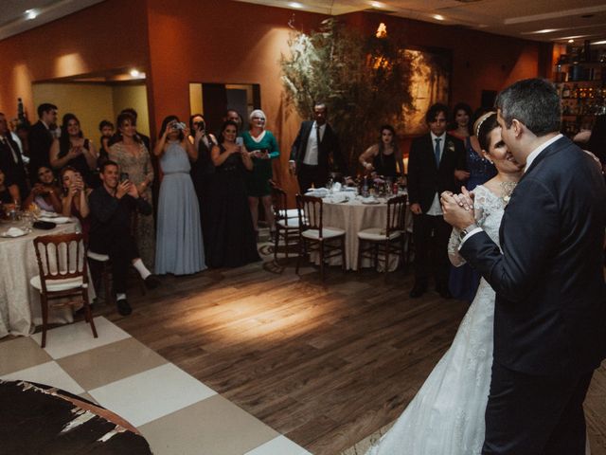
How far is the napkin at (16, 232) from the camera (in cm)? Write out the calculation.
Opposite edges: (4, 233), (26, 233)
Actual span ≈ 18.4 cm
Span in the image = 26 − 4 = 22 px
Focal length ≈ 520 px
Distance from the camera = focal length × actual span ÷ span in the image = 520 × 18.4 ÷ 22 = 434.9 cm
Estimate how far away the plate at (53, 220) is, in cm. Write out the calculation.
Opposite edges: (38, 220), (72, 219)
Actual span ≈ 31.7 cm
Span in the image = √((72 − 38)² + (220 − 219)²) = 34 px
Distance from the camera = focal length × actual span ÷ span in the image = 520 × 31.7 ÷ 34 = 484.8 cm
